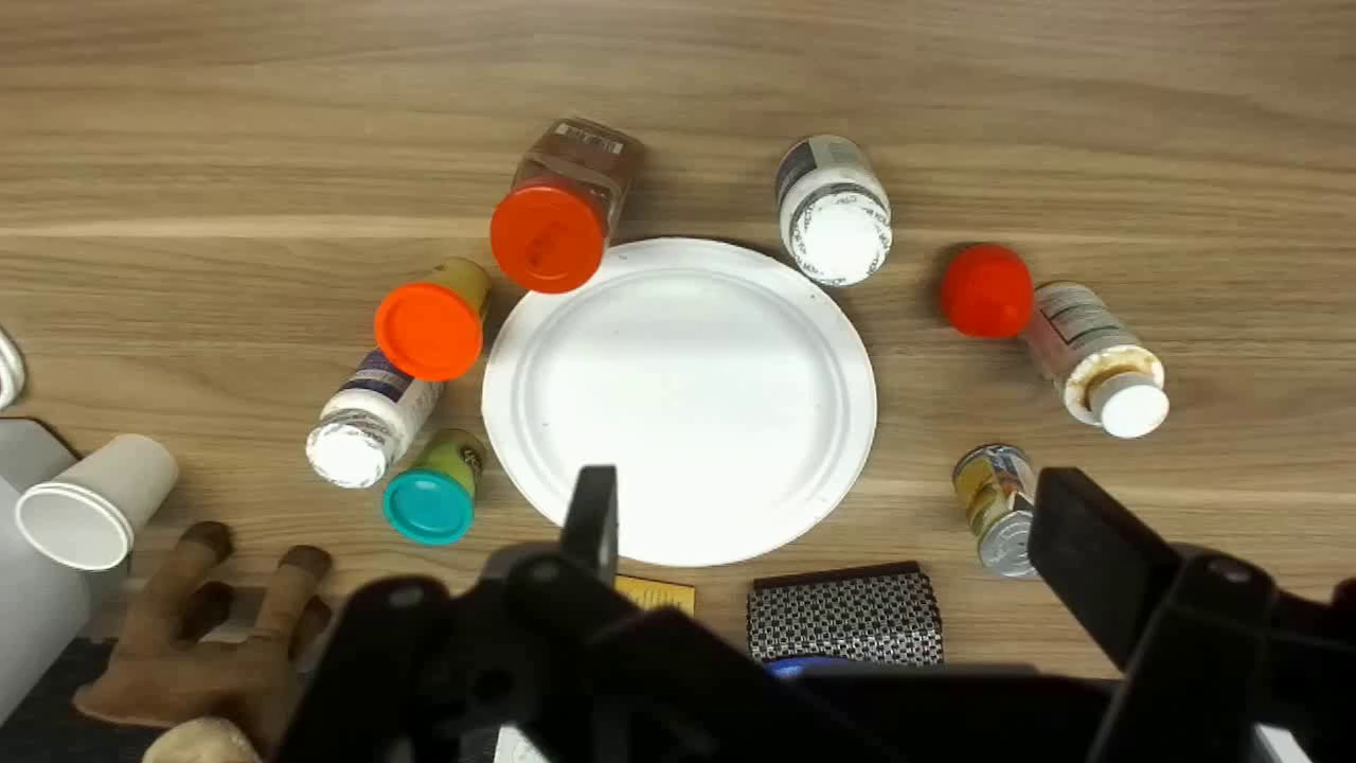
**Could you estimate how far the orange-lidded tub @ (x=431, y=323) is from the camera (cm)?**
Maybe 37.8 cm.

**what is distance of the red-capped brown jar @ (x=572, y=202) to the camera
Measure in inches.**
The depth is 11.3 in.

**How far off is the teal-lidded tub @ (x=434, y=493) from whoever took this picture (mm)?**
Maybe 433 mm.

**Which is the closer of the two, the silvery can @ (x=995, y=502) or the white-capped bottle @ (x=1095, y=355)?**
The white-capped bottle.

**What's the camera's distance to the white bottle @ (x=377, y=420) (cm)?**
38.6 cm from the camera.

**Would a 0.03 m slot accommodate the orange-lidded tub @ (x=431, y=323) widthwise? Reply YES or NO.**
NO

